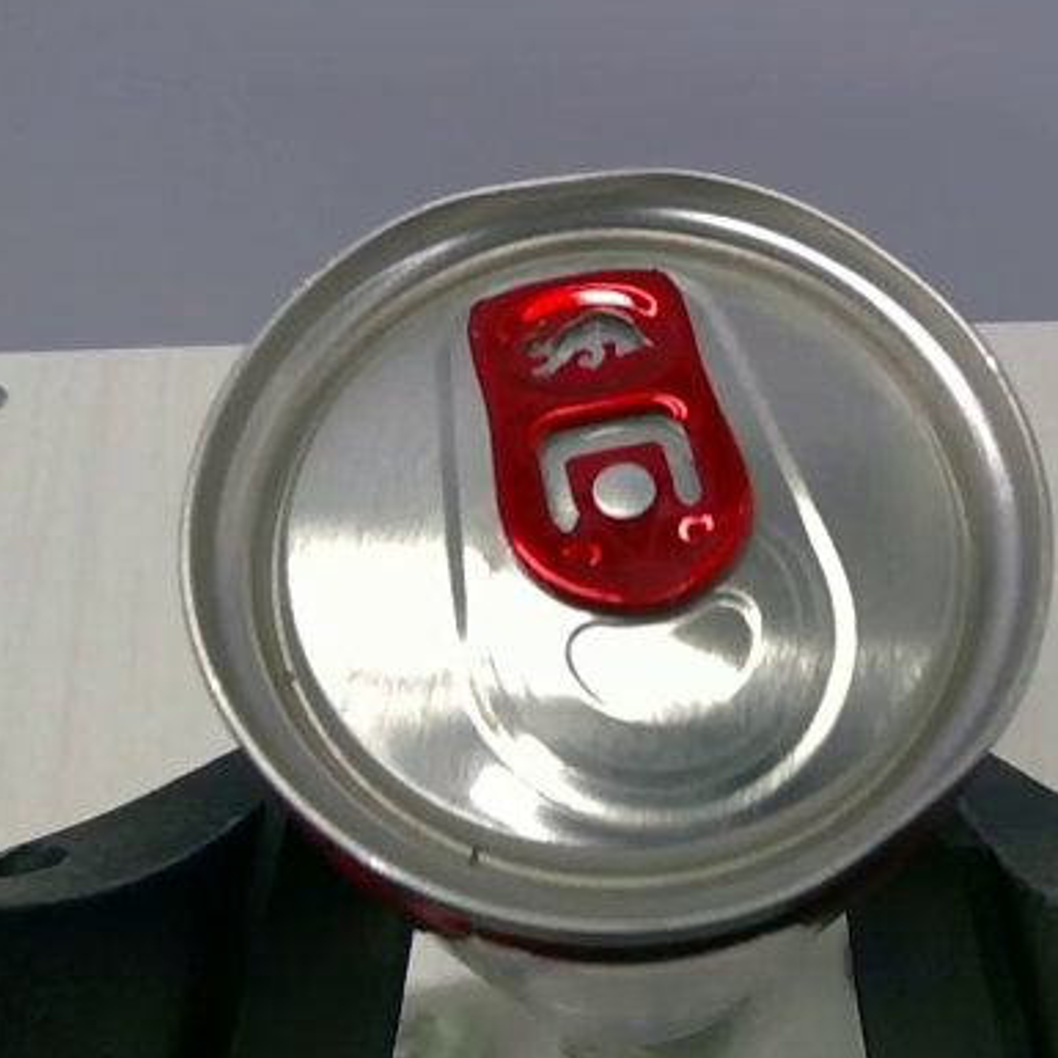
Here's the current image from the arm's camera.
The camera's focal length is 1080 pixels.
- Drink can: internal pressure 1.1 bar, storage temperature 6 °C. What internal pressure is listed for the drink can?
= The listed internal pressure is 1.1 bar.
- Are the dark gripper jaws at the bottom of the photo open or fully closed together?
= Open, with a gap between them
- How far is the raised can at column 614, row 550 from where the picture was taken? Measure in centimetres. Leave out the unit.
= 8.6
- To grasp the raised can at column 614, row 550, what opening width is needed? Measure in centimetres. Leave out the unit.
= 6.8
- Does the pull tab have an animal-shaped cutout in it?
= Yes
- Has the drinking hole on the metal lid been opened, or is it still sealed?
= Still sealed
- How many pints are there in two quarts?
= There are four pints in two quarts.
